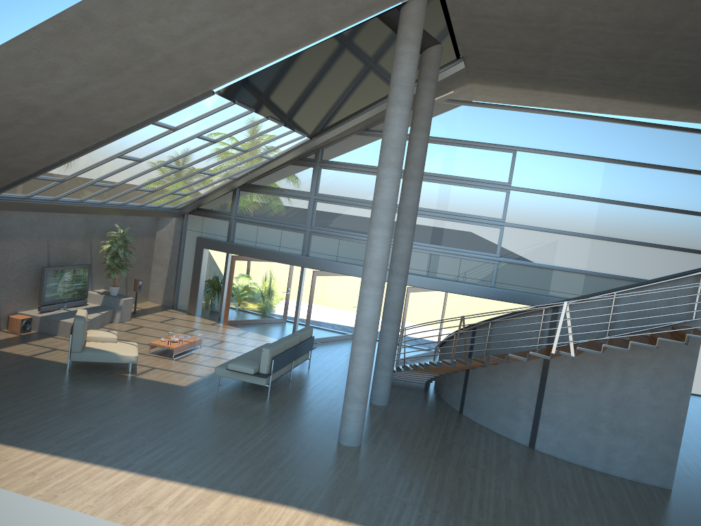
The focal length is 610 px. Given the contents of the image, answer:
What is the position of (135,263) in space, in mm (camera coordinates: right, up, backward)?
(-6255, -10, -17693)

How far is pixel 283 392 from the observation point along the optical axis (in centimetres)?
1173

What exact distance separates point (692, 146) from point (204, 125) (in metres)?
11.3

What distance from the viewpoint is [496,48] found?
11683mm

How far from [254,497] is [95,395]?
4.13 meters

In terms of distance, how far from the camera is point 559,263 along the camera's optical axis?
14.9 meters

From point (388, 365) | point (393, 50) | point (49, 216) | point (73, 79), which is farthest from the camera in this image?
point (49, 216)

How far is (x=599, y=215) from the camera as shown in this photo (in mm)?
14730

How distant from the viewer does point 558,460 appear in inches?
403

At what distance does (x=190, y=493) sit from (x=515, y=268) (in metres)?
10.1

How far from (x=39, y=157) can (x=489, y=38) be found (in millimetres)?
8116

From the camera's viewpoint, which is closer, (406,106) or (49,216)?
(406,106)

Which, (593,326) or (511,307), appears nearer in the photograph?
(593,326)

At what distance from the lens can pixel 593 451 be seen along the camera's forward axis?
10036mm

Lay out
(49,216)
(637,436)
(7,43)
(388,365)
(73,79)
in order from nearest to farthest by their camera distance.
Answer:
(7,43), (73,79), (637,436), (388,365), (49,216)

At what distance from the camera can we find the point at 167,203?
52.6ft

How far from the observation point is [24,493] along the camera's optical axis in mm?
6849

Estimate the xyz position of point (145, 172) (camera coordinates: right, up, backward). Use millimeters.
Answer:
(-4292, 1899, -12708)

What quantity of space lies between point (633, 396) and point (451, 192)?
7.01m

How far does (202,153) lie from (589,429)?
9.15 metres

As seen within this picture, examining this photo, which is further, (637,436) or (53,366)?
(53,366)

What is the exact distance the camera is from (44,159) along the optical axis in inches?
403

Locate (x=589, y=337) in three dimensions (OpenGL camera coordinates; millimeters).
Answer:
(3958, -1232, -10071)
